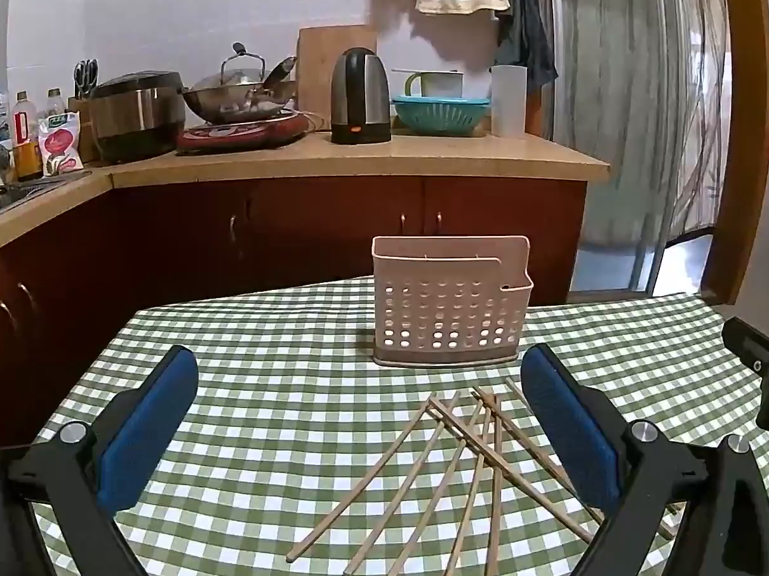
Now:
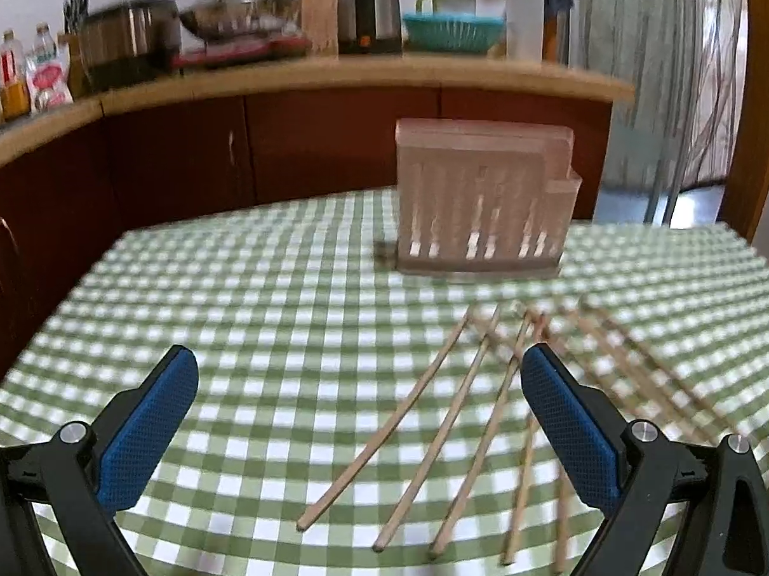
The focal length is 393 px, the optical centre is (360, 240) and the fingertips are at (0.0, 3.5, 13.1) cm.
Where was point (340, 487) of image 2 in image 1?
[320, 531]
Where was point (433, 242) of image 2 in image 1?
[404, 337]
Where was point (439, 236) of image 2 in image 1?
[409, 332]
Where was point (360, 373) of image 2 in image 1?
[339, 446]
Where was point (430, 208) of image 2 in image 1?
[401, 309]
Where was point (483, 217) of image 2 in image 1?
[447, 316]
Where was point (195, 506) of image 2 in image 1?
[210, 543]
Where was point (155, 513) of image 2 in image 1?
[177, 547]
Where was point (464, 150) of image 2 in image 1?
[430, 260]
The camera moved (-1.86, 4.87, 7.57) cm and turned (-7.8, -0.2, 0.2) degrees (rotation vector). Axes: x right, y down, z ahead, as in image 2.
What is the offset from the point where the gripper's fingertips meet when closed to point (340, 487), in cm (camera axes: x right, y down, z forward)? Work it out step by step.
Same point in image 1: (320, 531)
Lens distortion: too large to triangulate
Estimated depth: about 20.4 cm
Right of the camera: about -1.2 cm
Down from the camera: about 15.1 cm
From the fingertips = (right, down, depth) - fingertips = (-1.2, 15.1, 20.4) - (0.0, 3.5, 13.1) = (-1.2, 11.6, 7.3) cm
Between the fingers? no
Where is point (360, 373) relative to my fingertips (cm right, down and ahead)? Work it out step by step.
Same point in image 1: (339, 446)
Lens distortion: too large to triangulate
Estimated depth: about 29.2 cm
Right of the camera: about 0.0 cm
Down from the camera: about 10.3 cm
From the fingertips = (right, down, depth) - fingertips = (0.0, 10.3, 29.2) - (0.0, 3.5, 13.1) = (0.0, 6.8, 16.1) cm
Between the fingers? no
